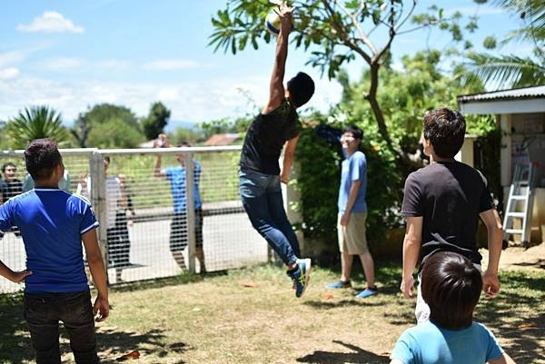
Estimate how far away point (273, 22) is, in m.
6.082
